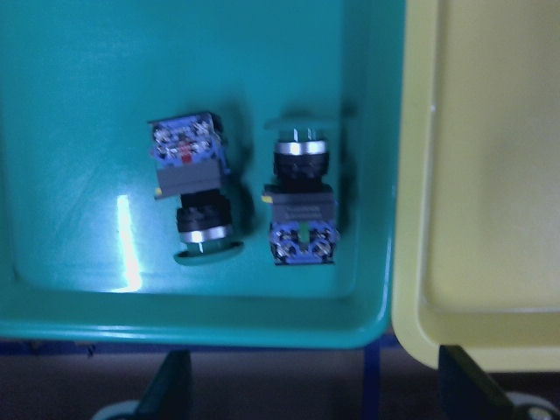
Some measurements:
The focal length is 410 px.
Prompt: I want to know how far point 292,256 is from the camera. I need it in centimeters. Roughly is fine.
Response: Estimated at 21 cm.

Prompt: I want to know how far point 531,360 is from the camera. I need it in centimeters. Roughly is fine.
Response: Estimated at 22 cm.

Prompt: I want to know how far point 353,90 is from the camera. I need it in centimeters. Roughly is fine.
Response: Estimated at 23 cm.

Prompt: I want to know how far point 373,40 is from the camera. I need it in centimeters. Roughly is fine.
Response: Estimated at 22 cm.

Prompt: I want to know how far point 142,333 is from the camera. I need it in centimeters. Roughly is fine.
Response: Estimated at 22 cm.

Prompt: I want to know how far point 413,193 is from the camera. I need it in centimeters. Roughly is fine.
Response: Estimated at 21 cm.

